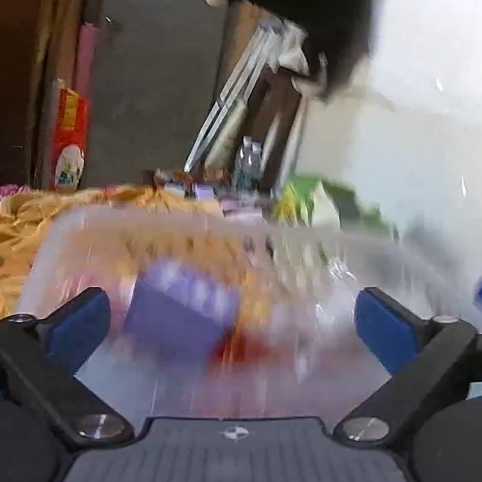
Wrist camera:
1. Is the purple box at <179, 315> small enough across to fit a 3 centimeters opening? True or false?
False
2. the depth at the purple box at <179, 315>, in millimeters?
Around 232 millimeters
